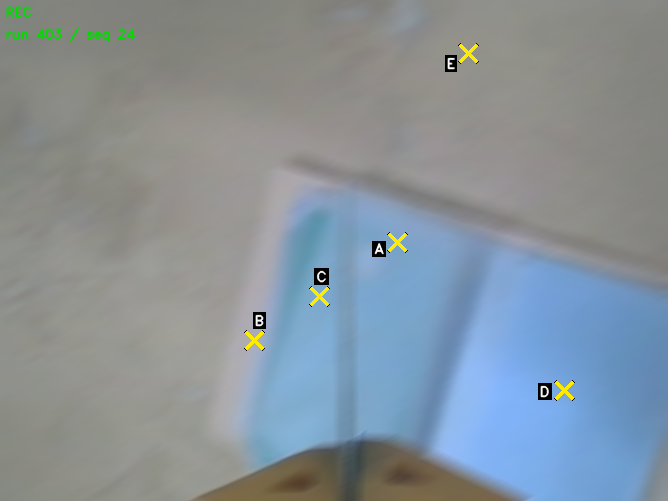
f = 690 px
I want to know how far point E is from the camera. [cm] Roughly 21.5 cm.
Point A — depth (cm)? Roughly 21.7 cm.
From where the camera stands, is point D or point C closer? Point D.
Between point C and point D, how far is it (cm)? Roughly 8.5 cm.
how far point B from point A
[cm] Roughly 7.3 cm.
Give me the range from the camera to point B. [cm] Roughly 25.6 cm.
